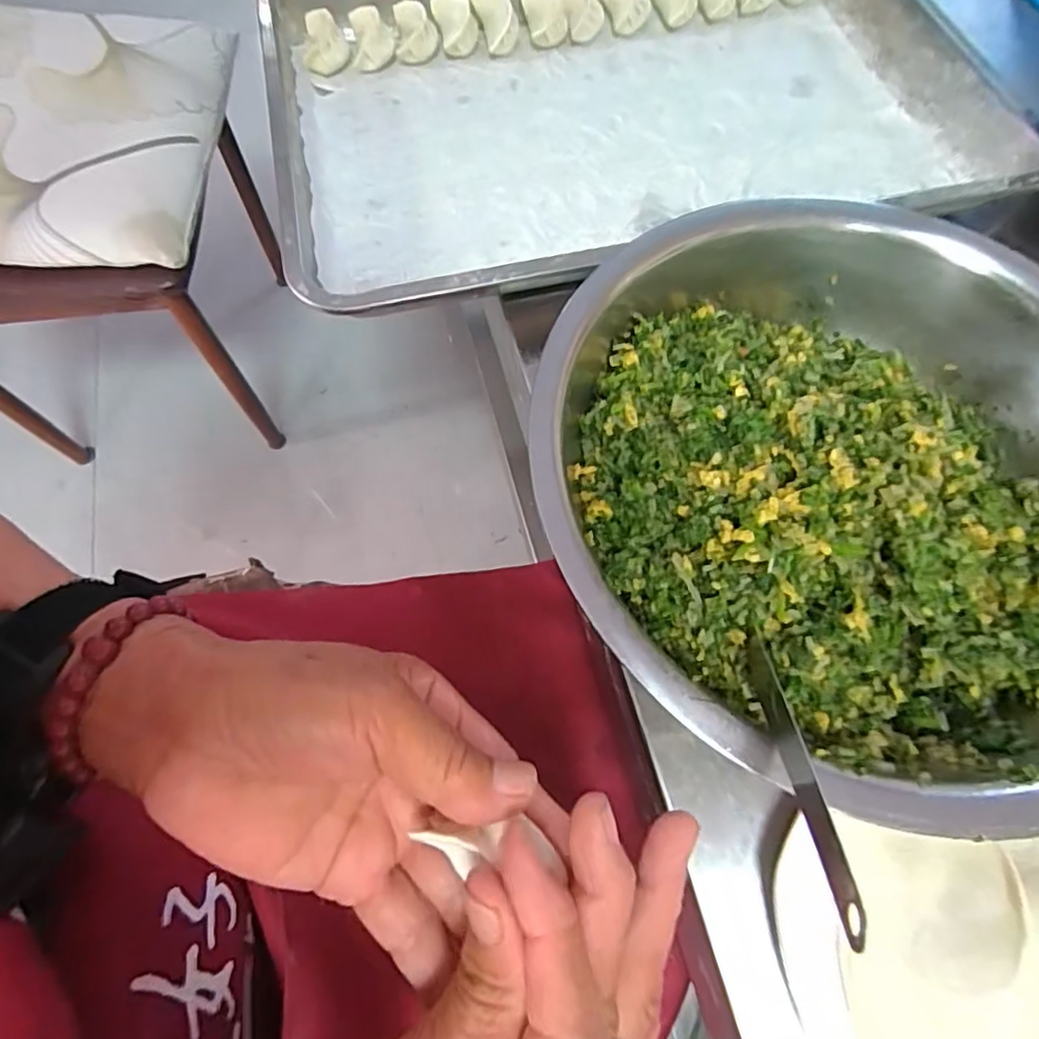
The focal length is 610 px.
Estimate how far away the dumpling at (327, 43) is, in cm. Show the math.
Endpoints: (326, 8), (326, 79)
Physical size ~ 5.5 cm
Size in pixels = 79 - 8 = 71 px
Distance = focal length * physical size / size in pixels = 610 * 5.5 / 71 = 47.3 cm
